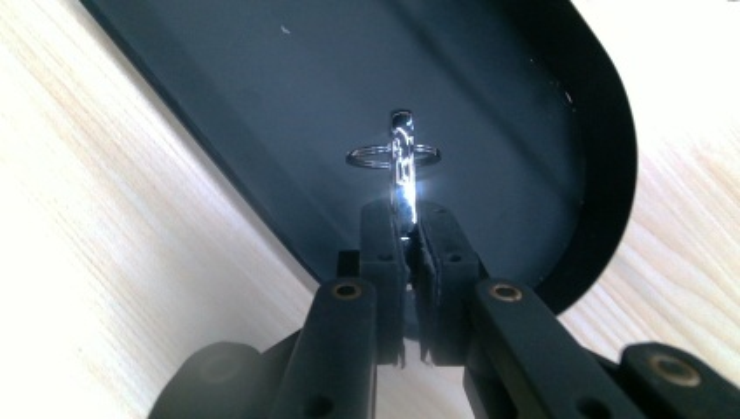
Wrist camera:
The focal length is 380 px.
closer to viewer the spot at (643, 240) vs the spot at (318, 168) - the spot at (318, 168)
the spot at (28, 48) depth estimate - 0.15 m
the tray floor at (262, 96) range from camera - 0.16 m
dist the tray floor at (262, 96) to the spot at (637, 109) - 0.19 m
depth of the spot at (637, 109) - 0.20 m
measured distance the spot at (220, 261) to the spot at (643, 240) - 0.20 m
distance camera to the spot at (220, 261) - 0.16 m
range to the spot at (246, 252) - 0.16 m
